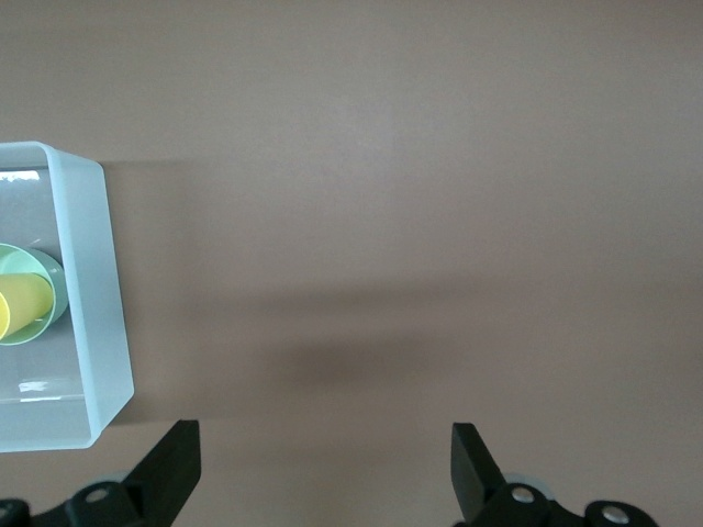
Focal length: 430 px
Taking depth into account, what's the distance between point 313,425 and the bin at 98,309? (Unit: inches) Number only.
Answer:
11.9
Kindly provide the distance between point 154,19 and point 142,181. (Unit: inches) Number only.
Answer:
7.3
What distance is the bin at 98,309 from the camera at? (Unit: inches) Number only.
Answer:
19.0
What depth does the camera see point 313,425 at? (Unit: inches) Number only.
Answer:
22.4
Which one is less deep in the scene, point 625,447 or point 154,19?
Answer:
point 154,19
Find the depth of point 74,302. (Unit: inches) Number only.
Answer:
17.2
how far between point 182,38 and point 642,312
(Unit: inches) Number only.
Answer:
25.9
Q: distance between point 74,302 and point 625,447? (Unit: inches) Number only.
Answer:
27.8
